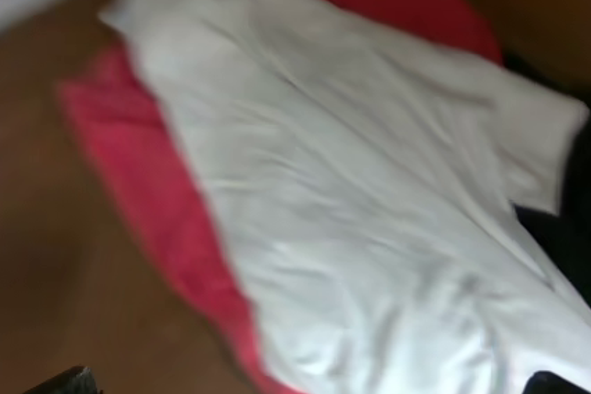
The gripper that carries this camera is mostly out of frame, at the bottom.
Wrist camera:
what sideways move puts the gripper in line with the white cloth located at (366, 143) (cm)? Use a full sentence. The off-center distance of the white cloth located at (366, 143) from the gripper centerline is 4.0 centimetres right.
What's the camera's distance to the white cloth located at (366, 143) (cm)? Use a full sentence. Measured from the camera, the white cloth located at (366, 143) is 32.8 centimetres away.
